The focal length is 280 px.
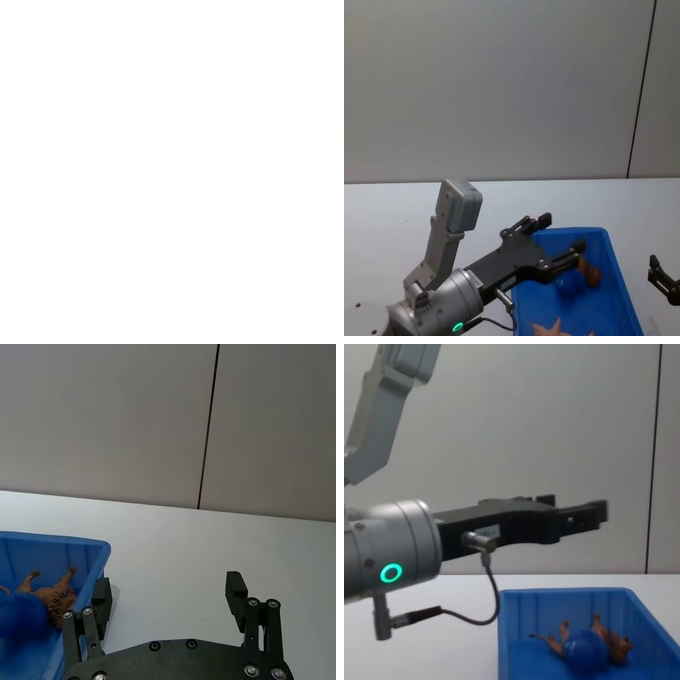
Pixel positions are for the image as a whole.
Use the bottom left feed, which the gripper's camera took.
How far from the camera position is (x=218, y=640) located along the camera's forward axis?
302 mm

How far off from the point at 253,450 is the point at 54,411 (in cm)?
38.2

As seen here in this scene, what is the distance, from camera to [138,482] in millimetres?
566

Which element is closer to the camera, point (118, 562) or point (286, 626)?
point (286, 626)

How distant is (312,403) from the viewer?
0.463 meters

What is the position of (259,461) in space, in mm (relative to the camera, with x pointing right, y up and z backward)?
(170, 94, -519)

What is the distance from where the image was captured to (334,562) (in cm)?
43.9

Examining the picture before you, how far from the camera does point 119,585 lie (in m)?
0.368

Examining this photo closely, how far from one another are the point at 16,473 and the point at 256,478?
0.499 metres

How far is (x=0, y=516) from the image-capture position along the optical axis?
0.494 metres

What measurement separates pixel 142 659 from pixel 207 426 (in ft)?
1.506

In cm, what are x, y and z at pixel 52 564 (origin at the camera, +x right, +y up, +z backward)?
(-14.0, -6.3, -33.0)

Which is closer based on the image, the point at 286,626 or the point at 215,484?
the point at 286,626

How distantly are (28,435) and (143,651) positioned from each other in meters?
0.550

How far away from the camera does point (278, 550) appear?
1.512 ft

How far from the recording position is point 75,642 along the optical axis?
0.438ft

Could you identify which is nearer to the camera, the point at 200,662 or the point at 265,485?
the point at 200,662
